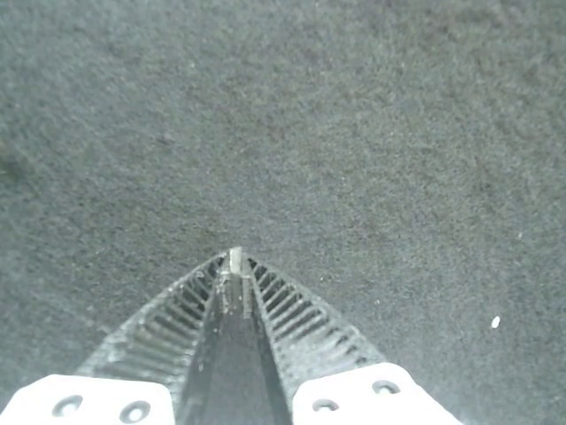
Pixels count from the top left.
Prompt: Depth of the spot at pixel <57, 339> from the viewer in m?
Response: Approx. 0.126 meters

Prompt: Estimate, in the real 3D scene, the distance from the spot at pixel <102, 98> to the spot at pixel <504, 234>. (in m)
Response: Approx. 0.141 meters

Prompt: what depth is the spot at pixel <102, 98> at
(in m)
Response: Approx. 0.128 meters

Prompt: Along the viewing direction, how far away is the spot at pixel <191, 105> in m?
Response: Approx. 0.131 meters

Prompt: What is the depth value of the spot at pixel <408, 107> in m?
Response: Approx. 0.136 meters

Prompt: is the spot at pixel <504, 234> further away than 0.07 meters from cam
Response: Yes

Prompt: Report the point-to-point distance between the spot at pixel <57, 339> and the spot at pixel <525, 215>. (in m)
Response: Approx. 0.159 meters

